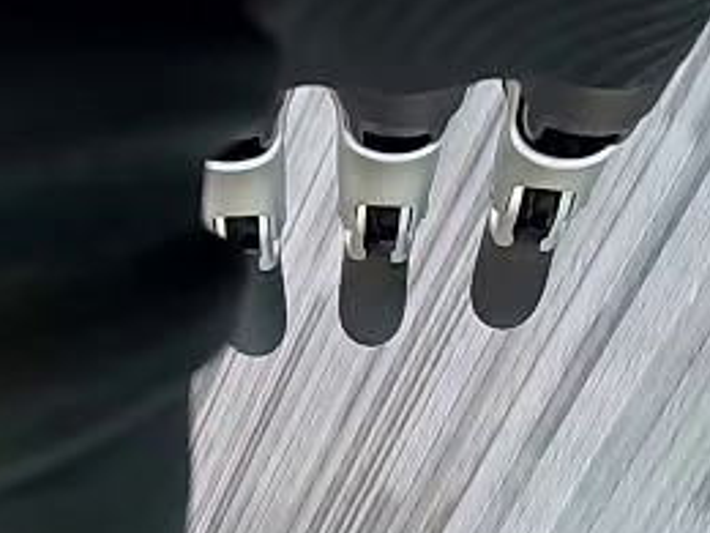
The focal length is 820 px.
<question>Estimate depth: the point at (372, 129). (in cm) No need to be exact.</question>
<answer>The point at (372, 129) sits about 15 centimeters away.</answer>
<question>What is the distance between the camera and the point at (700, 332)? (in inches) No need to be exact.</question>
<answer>Maybe 22 inches.</answer>
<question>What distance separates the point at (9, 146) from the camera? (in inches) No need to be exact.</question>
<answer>2 inches.</answer>
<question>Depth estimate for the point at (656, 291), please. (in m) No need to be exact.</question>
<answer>0.57 meters from the camera.</answer>
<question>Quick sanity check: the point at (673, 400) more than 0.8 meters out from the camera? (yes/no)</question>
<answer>No.</answer>
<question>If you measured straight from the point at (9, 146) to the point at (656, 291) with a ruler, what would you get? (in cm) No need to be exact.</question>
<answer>I get 57 centimeters.</answer>
